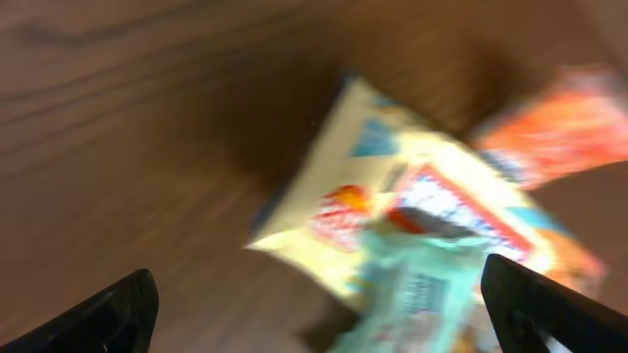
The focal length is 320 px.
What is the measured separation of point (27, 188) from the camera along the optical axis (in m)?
0.199

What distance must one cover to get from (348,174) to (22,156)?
0.208 meters

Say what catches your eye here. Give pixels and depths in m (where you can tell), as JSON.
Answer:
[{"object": "teal packet", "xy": [422, 284], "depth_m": 0.195}, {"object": "yellow packet", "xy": [343, 206]}, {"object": "orange packet", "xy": [559, 127]}]

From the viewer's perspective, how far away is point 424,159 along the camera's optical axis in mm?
202

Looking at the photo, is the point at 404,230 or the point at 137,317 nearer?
the point at 137,317

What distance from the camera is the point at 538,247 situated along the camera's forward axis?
21.3 cm

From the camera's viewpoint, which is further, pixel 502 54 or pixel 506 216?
pixel 502 54

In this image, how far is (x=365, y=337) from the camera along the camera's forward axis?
0.635 feet

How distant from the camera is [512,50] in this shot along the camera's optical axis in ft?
0.806

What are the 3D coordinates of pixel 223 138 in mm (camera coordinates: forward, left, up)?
(215, 59, 25)

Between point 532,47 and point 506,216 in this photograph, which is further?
point 532,47

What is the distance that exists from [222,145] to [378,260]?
4.99 inches

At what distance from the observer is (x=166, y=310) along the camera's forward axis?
195mm

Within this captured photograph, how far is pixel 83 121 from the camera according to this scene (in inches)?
8.20

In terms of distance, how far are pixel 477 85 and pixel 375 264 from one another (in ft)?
0.506

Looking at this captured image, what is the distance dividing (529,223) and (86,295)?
290 millimetres

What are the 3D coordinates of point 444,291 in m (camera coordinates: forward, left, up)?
(0.195, -0.082, -0.072)

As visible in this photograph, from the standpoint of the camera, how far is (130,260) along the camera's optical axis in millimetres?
198
